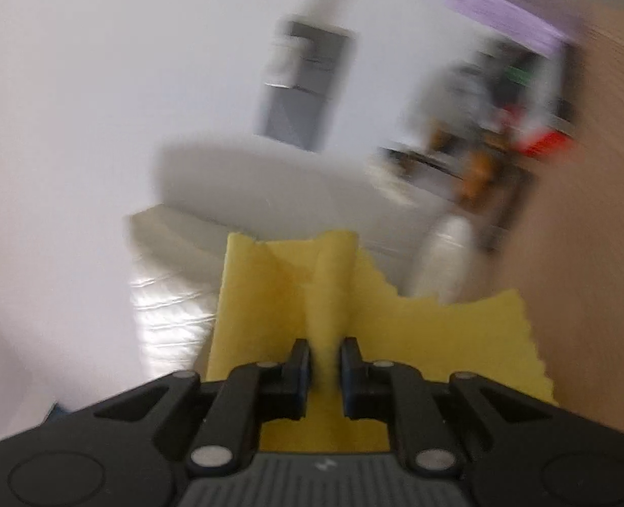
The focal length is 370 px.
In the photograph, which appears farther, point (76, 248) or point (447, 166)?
point (76, 248)

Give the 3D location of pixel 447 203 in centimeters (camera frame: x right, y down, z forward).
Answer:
(17.8, -6.6, 48.0)

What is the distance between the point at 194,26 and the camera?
0.433 meters

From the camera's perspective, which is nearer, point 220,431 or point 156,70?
point 220,431

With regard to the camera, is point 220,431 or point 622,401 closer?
point 220,431

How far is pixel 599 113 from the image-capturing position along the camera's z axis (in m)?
0.181

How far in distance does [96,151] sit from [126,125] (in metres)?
0.117

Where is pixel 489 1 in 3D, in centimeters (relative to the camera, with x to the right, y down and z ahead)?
(13.3, -19.3, 22.1)

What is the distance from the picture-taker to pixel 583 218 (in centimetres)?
17.9

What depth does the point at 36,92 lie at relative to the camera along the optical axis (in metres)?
0.573

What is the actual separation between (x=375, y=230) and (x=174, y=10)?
0.433 m

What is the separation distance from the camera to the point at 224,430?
63mm

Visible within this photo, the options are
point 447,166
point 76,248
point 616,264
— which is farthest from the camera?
point 76,248

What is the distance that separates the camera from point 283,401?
0.278 ft

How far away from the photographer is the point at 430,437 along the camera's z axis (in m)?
0.060

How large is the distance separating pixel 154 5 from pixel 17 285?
4.397 feet

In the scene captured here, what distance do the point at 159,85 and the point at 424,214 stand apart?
436mm

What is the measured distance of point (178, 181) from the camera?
614 mm

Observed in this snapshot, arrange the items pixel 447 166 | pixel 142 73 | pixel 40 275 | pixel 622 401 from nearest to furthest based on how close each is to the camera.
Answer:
pixel 622 401 → pixel 447 166 → pixel 142 73 → pixel 40 275

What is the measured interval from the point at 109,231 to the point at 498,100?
2.556 feet

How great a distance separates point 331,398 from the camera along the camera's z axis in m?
0.108

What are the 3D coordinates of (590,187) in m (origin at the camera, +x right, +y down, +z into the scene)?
(0.162, -0.039, 0.178)

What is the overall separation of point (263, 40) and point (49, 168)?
0.601m
